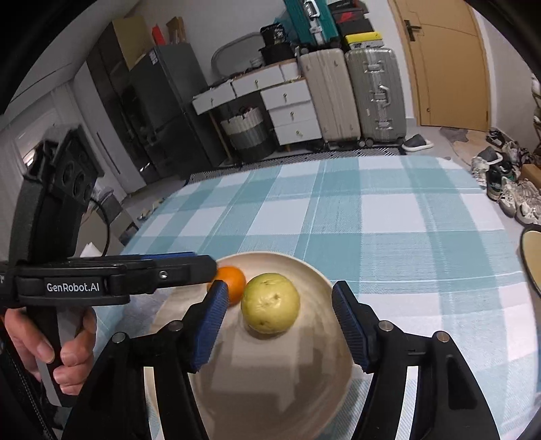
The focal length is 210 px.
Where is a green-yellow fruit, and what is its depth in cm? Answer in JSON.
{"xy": [271, 303], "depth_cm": 13.9}
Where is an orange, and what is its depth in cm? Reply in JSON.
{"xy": [233, 283], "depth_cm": 18.1}
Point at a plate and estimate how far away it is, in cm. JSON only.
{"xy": [271, 389], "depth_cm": 12.8}
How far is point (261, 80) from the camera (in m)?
1.190
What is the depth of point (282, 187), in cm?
34.4
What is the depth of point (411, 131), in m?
1.364
